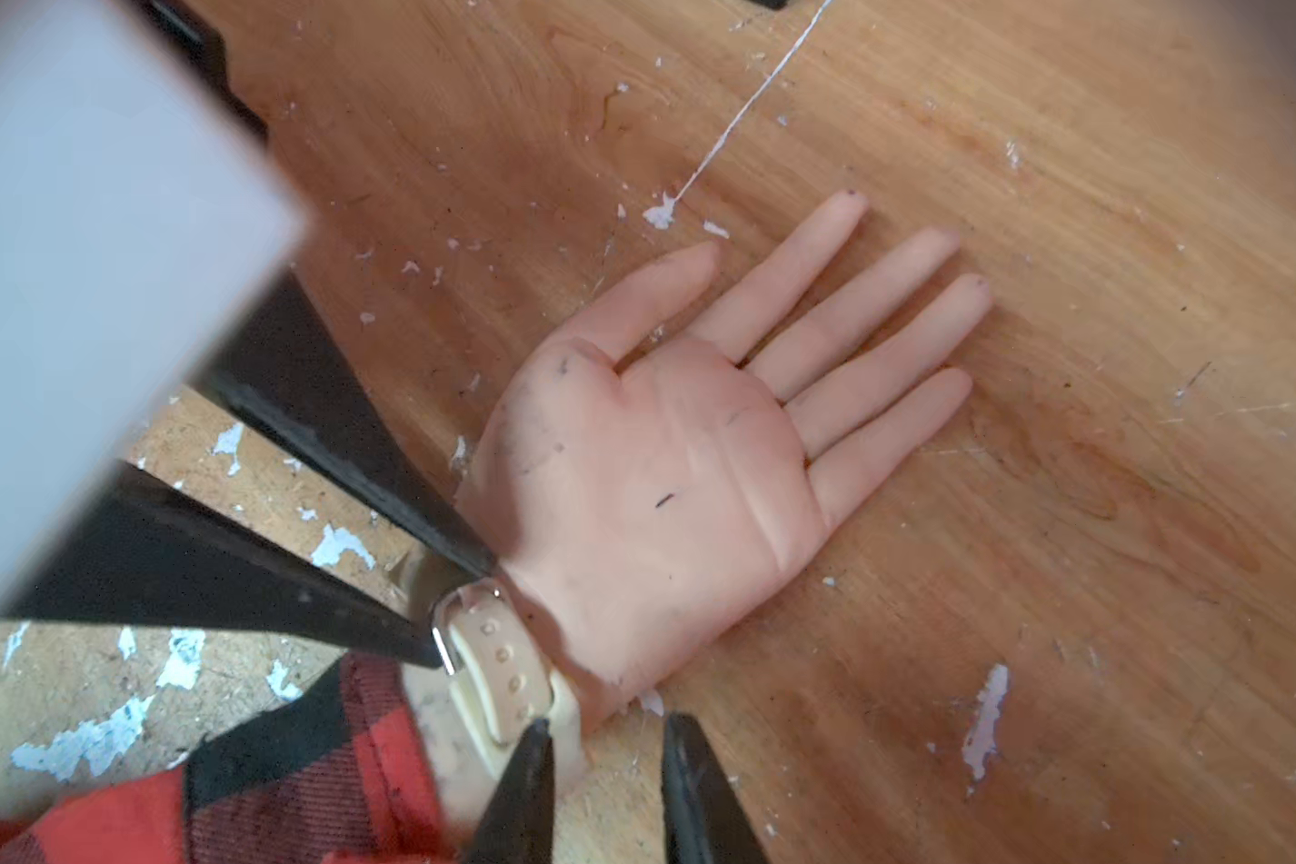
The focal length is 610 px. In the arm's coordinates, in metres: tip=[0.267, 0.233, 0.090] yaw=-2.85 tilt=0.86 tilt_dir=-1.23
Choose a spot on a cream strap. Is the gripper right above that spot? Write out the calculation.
Cream strap: at (507, 686)
Going straight down, the gripper lands at: (625, 722)
Offset right in the image ≈ -0.022 m
Offset up in the image ≈ 0.009 m
Image right, in the arm's axes = (cos(yaw), sin(yaw)) = (cos(-2.85), sin(-2.85)) = (-0.958, -0.287)
Image up, in the arm's axes = (-sin(yaw), cos(yaw)) = (0.287, -0.958)
Move = offset right × image right + offset up × image up = -0.022 × (-0.958, -0.287) + 0.009 × (0.287, -0.958) = (0.024, -0.002) m
Target = tip + move = (0.267, 0.233) + (0.024, -0.002) = (0.291, 0.231) m
Distance to move = √(0.024² + (-0.002)²) = 0.024 m
Lined up (within 0.02 m)? 0.024 ≥ 0.02, so no
